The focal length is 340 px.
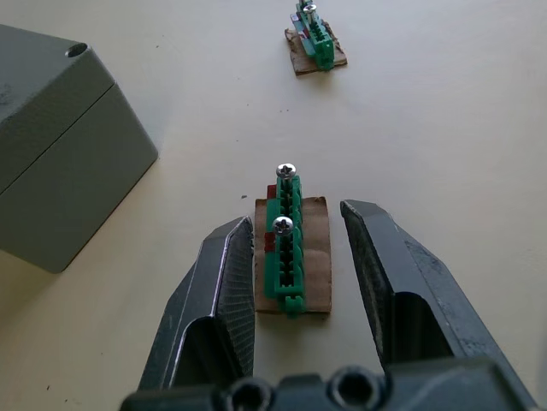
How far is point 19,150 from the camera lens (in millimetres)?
102

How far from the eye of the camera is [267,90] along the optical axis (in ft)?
0.570

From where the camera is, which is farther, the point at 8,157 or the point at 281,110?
the point at 281,110

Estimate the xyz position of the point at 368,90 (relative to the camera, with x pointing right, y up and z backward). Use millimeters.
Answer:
(47, 57, -167)

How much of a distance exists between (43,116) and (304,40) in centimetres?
12.8

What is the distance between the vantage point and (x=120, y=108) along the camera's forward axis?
0.130 metres

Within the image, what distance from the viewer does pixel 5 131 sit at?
9.6cm

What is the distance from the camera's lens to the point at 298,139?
0.155 metres

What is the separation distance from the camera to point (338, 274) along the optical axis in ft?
0.401

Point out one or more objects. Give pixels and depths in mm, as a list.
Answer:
- green screw holder (284, 250): 108 mm

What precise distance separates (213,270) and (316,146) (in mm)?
95

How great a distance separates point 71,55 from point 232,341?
10.9cm

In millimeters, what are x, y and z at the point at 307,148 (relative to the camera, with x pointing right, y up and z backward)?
(15, 25, -152)

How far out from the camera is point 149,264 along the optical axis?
133 millimetres

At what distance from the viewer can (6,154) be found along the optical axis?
0.099 metres

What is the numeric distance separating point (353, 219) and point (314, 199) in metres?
0.040

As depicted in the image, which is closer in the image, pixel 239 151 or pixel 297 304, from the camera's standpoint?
pixel 297 304
